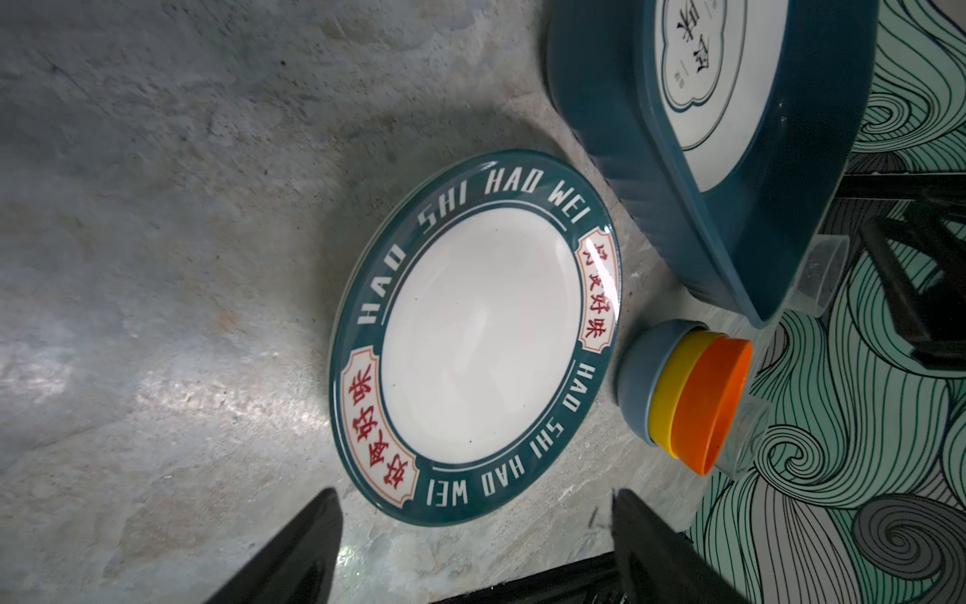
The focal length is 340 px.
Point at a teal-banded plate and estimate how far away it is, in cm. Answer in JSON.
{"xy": [481, 307], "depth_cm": 19.4}
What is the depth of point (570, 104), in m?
0.18
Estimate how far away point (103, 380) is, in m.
0.12
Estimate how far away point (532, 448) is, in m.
0.24
